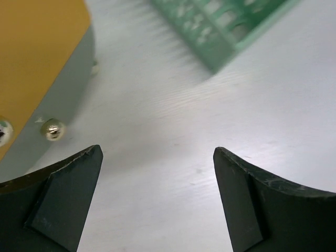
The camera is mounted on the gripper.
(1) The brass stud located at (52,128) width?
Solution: My estimate is 23 mm.
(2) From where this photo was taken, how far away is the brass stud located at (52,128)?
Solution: Somewhere near 217 mm.
